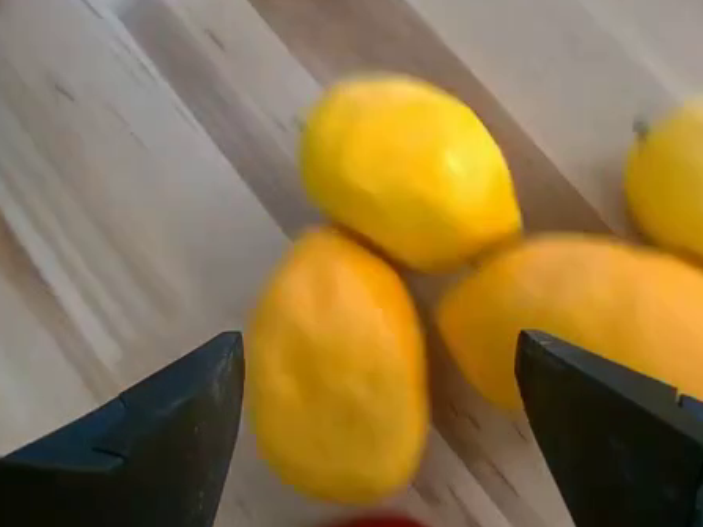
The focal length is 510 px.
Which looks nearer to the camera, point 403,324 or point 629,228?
point 403,324

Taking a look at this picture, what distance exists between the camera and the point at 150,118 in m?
0.198

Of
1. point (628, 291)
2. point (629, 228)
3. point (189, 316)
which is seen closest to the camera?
point (628, 291)

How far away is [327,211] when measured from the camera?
151 millimetres

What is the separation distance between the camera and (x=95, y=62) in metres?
0.203

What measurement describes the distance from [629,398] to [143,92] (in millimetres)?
195

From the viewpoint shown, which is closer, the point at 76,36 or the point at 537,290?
the point at 537,290

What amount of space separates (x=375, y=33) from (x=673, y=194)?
11.3 centimetres

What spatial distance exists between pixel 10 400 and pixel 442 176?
0.189 m

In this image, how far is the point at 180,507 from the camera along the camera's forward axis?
2.87 inches

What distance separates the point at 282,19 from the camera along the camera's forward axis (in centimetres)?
19.2

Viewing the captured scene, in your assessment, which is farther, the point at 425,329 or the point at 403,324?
the point at 425,329

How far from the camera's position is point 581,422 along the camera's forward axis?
0.274 ft

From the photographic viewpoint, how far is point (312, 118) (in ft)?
0.483

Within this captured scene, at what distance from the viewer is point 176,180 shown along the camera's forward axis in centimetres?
19.4

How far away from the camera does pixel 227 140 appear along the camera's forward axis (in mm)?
192

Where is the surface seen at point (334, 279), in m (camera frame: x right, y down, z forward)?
(-0.005, 0.004, 0.136)

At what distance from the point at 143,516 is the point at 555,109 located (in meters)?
0.170

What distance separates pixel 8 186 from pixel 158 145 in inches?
2.66

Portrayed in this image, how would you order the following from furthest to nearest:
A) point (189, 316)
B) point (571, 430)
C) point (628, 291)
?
point (189, 316), point (628, 291), point (571, 430)

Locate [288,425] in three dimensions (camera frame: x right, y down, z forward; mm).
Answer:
(-16, 42, 132)

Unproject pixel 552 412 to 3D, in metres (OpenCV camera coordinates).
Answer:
(0.036, 0.027, 0.092)

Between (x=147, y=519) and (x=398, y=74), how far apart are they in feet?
0.534
